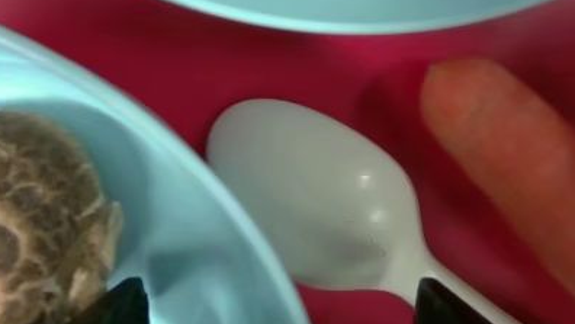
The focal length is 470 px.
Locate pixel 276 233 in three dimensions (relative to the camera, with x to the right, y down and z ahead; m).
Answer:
(-0.002, 0.015, 0.101)

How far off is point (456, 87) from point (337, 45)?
25 millimetres

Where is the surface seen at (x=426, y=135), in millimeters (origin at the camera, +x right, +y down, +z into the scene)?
(31, -6, 105)

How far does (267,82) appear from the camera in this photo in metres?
0.097

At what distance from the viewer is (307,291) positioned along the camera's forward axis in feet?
0.375

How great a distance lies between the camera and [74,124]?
3.41 inches

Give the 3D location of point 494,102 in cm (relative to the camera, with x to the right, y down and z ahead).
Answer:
(4.0, -1.2, 9.0)

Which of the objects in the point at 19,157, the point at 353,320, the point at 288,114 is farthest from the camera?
the point at 353,320

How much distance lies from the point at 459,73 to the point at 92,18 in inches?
2.85

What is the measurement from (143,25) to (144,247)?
1.75 inches

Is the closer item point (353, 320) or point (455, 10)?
point (455, 10)

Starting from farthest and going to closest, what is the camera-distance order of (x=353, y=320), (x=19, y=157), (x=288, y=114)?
(x=353, y=320)
(x=288, y=114)
(x=19, y=157)

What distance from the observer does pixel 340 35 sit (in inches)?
3.78

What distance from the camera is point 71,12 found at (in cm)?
8.9

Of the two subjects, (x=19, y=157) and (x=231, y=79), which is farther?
(x=231, y=79)

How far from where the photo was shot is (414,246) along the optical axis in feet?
0.354

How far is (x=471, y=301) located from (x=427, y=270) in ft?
0.051

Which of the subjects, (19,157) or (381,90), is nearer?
(19,157)

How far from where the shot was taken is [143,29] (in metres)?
0.091

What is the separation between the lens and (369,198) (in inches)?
3.98

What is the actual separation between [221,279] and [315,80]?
0.147 ft

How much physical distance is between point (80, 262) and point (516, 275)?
10.2cm

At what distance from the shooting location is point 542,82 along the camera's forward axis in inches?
4.15
